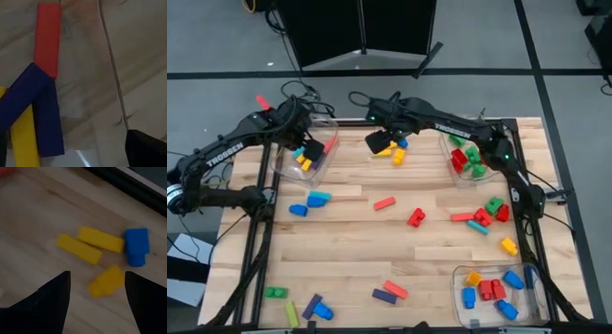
> When you look at this photo, can you tell me which of the two, the spot at (128, 44) or the spot at (45, 134), is positioned farther away from the camera that took it?
the spot at (128, 44)
> Report the depth value at the spot at (118, 21). Round it.
around 27 cm
> Would the spot at (43, 155) be more than 16 cm from the camera in this shot? Answer yes or no.
yes
> the spot at (8, 105) vs the spot at (112, 100), which is further away
the spot at (112, 100)
> Between the spot at (128, 44) and the spot at (103, 105), how far is it? Round it.
around 7 cm
> camera to the spot at (103, 105) distance pls
Round it.
around 26 cm
